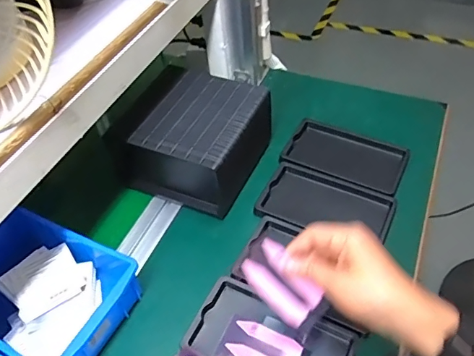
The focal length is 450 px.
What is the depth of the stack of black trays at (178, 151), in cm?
60.4
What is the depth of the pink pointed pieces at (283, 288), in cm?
41.2
